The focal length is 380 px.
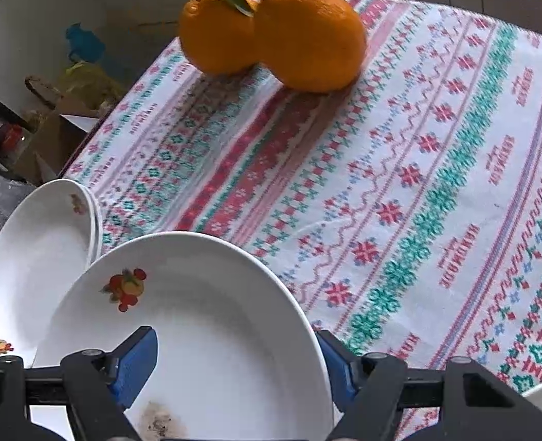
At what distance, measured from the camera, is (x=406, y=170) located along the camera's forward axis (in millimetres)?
229

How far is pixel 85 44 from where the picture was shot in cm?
140.1

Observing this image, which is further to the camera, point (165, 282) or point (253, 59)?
point (253, 59)

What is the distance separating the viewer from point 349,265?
0.22m

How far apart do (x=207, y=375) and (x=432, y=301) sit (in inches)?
4.79

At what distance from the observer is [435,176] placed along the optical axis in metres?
0.22

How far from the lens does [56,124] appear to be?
3.271 ft

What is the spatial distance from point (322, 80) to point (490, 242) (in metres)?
0.16

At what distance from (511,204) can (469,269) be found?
49mm

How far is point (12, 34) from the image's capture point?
1.25 metres

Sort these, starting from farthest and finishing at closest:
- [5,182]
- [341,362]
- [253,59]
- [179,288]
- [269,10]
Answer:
[5,182], [253,59], [269,10], [179,288], [341,362]

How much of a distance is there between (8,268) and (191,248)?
10.87 inches

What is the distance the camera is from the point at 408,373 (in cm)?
8.4

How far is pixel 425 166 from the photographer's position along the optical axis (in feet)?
0.74

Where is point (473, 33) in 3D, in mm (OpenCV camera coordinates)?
(169, -155, 256)

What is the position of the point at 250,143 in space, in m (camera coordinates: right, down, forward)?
(-0.015, -0.059, 0.288)

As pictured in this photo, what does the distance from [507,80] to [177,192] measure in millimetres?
271

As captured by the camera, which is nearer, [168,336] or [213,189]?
[168,336]

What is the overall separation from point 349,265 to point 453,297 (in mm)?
63

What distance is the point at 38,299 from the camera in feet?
0.97

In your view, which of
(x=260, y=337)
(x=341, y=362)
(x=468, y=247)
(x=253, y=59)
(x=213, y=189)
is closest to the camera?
(x=341, y=362)

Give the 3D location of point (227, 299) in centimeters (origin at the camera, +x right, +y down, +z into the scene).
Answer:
(-1.8, 3.3, 16.0)

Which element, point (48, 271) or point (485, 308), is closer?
point (485, 308)
